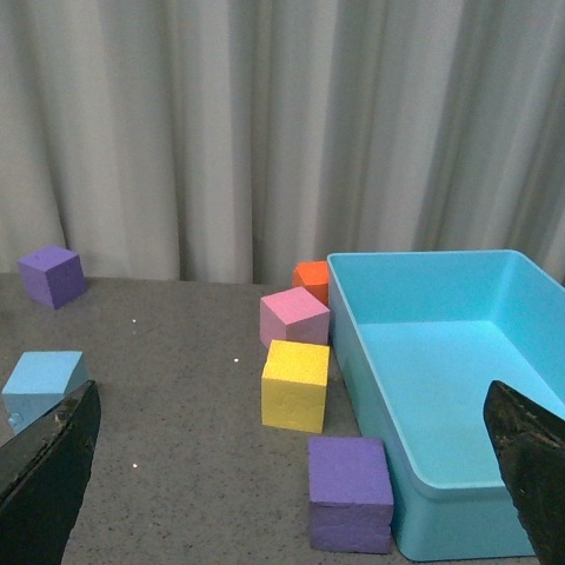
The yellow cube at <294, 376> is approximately 0.059 metres in width.
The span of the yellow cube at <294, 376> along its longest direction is 0.084 metres.
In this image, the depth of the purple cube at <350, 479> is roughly 0.341 metres.
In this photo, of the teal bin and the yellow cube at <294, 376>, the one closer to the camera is the yellow cube.
